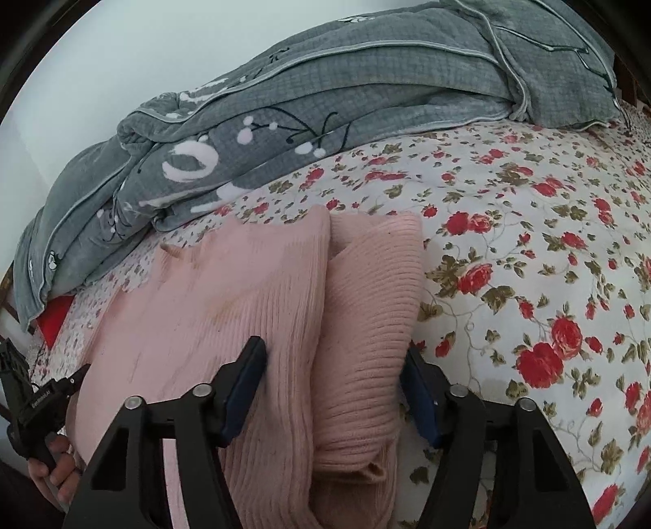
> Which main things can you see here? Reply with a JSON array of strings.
["pink knit garment", "grey blanket", "floral bed sheet", "black gripper jaws", "fingers of a hand"]
> The surface at (318, 265) and the surface at (405, 307): which is further from the camera?
the surface at (318, 265)
> Which is the closer of the two, the heaped grey blanket at pixel (325, 93) or the surface at (267, 335)?
the surface at (267, 335)
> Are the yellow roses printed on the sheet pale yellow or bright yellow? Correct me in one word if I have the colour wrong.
Red
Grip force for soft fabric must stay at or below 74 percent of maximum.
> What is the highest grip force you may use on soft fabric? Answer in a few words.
74 percent of maximum
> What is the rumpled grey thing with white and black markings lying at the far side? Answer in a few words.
A grey patterned blanket
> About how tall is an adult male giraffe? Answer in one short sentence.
An adult male giraffe is about 5 to 5.5 metres tall.
